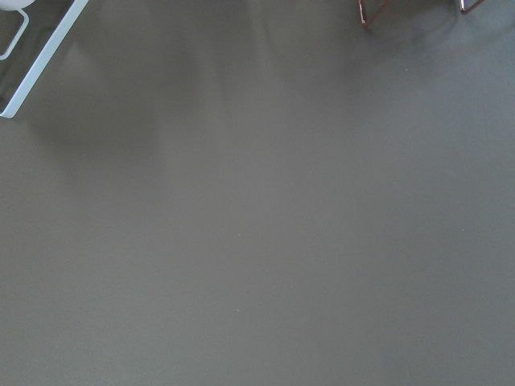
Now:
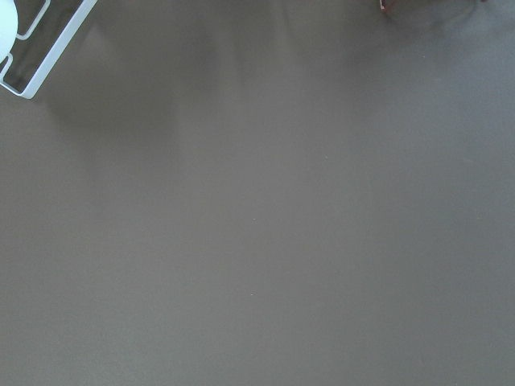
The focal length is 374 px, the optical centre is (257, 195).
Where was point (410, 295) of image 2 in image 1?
[397, 308]
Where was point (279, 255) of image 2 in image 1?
[265, 271]
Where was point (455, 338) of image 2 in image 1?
[442, 351]
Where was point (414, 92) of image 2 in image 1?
[397, 105]
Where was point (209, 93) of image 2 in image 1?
[192, 110]
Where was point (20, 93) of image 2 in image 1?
[1, 113]
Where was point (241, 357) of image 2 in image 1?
[229, 374]
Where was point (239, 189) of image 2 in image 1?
[223, 205]
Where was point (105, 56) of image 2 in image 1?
[86, 74]
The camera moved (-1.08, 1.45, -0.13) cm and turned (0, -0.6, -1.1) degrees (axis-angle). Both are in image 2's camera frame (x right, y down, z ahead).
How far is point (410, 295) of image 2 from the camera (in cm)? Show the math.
Match in image 1: (397, 308)
Lens distortion: small
With the camera's turn undone = (397, 308) rotated by (0, 0.6, 1.1) degrees = (399, 311)
Shift in y = 311 - 295 = 16 px
Pixels from centre = 311 - 195 = 116 px
Depth = (focal length * move down - pixels from centre * move ahead) / shift = (374 * 1.45 - 116 * (-0.13)) / 16 = (542.3 - (-15.08)) / 16 = 557.38 / 16 = 34.8 cm
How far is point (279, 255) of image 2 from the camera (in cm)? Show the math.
Match in image 1: (265, 271)
Lens distortion: small
With the camera's turn undone = (265, 271) rotated by (0, 0.6, 1.1) degrees = (267, 271)
Shift in y = 271 - 255 = 16 px
Pixels from centre = 271 - 195 = 76 px
Depth = (focal length * move down - pixels from centre * move ahead) / shift = (374 * 1.45 - 76 * (-0.13)) / 16 = (542.3 - (-9.88)) / 16 = 552.18 / 16 = 34.5 cm
